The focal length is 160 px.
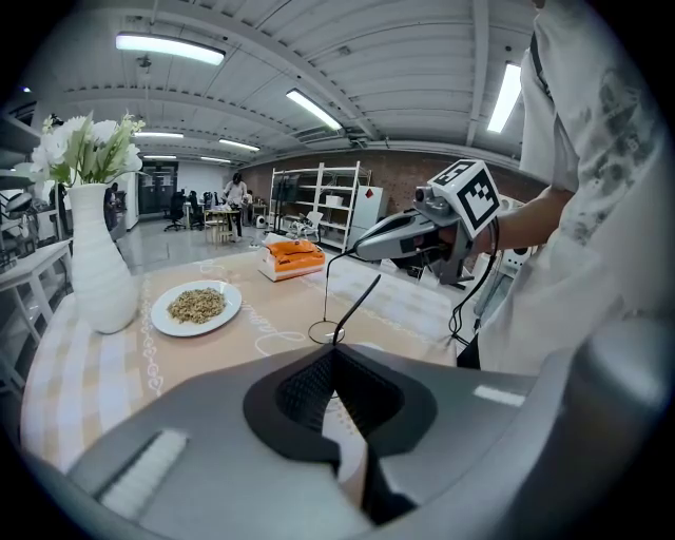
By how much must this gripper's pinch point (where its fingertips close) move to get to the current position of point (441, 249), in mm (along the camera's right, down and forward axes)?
(135, -75, 68)

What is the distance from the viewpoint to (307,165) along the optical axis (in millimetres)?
4227

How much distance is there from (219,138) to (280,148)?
181.6 cm

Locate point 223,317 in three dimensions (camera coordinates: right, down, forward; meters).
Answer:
(-0.162, 0.078, 0.206)

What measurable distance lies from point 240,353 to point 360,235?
3271mm

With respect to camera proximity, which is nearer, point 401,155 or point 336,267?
point 336,267

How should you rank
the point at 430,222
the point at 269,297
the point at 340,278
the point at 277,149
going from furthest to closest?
the point at 277,149
the point at 340,278
the point at 269,297
the point at 430,222

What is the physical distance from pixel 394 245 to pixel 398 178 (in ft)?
12.213

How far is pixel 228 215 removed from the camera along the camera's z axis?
2843 mm

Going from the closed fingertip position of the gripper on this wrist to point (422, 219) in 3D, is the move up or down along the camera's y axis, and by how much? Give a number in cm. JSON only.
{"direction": "up", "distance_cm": 11.4}

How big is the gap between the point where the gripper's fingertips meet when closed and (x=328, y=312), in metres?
0.177

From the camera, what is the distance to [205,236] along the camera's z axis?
10.416 ft

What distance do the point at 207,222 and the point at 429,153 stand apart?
484.4cm

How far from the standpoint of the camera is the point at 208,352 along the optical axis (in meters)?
0.154

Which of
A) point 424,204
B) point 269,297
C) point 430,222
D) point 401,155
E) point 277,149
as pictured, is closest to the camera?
point 430,222

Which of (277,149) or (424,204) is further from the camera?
(277,149)

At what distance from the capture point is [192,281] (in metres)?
0.284

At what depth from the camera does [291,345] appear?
20.0 cm

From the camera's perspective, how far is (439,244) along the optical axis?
0.175m

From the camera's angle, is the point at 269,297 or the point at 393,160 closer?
the point at 269,297

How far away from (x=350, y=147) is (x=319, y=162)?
3.462 ft

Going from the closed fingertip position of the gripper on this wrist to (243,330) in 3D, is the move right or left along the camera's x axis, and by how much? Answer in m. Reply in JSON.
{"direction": "left", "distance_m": 0.135}

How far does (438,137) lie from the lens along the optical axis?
223.8 centimetres

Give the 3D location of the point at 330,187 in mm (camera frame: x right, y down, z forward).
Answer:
(10, -1851, 3458)

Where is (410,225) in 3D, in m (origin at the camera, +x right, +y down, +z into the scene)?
(0.103, -0.053, 0.186)

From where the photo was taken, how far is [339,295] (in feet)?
1.129

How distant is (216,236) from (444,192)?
3.644m
